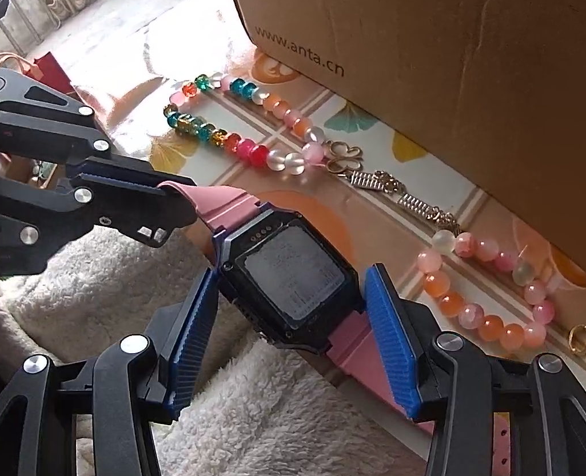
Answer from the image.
Operator: Distance of pixel (246, 387) relative to pixel (303, 298)?
[A] 61 mm
[B] 35 mm
Robot: A
Operator: If I'm looking through this camera, how far away is pixel (397, 355)?
[A] 82 mm
[B] 41 mm
Robot: A
Operator: Work out which of pixel (252, 444) and pixel (194, 79) is closer to the camera.
[A] pixel (252, 444)
[B] pixel (194, 79)
Robot: A
Operator: Let me check the distance from pixel (194, 79) to pixel (397, 355).
[A] 56 mm
[B] 198 mm
[C] 105 mm
[D] 30 mm
Robot: B
